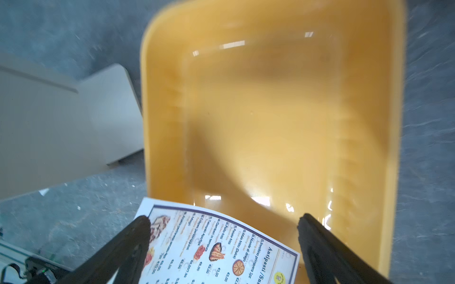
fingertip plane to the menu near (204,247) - 4.2 cm.
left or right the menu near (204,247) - Left.
